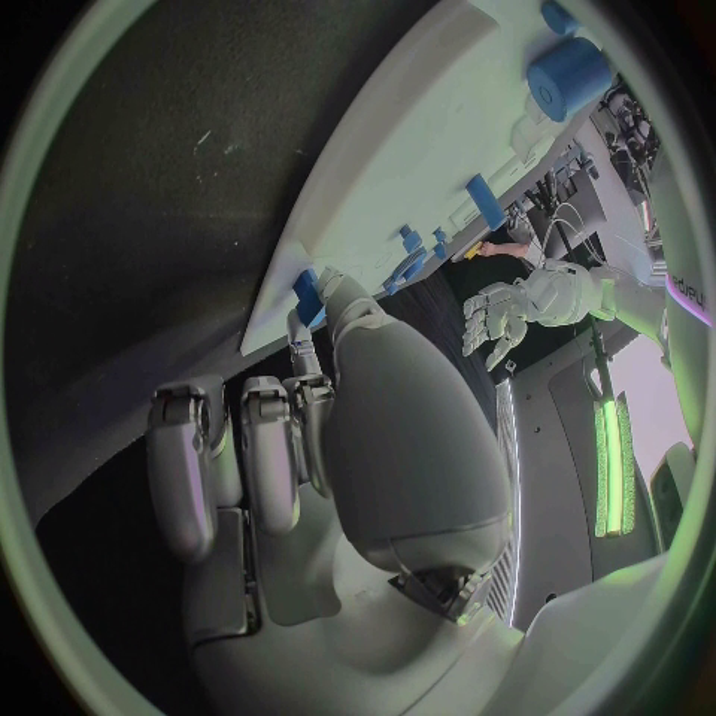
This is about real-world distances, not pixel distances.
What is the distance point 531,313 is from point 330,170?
41.3cm

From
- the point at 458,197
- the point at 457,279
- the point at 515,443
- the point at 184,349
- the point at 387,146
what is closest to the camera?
the point at 387,146

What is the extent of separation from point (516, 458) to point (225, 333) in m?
2.157

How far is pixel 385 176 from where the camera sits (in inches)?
2.57

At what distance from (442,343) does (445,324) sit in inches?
10.85

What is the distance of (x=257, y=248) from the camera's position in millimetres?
84

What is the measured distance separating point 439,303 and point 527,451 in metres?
1.432

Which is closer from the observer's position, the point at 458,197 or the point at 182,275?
the point at 182,275

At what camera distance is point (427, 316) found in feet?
5.203

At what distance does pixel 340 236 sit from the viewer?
85mm

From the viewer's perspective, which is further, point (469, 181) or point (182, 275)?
point (469, 181)

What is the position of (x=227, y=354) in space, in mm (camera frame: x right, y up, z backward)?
(-107, 3, -153)

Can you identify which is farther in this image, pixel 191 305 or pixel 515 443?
pixel 515 443

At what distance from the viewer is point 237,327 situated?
130 mm

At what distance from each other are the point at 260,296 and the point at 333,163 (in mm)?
75

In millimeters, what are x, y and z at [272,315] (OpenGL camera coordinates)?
(-60, 25, -141)

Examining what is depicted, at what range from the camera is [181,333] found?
0.087 meters

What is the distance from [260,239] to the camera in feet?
0.264

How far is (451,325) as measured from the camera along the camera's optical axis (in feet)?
6.365

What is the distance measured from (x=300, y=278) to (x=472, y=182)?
14.0 centimetres

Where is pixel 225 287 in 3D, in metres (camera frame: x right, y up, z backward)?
(-0.065, 0.029, -0.089)

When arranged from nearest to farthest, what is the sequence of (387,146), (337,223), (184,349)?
(387,146), (337,223), (184,349)

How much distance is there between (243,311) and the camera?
11.9 centimetres
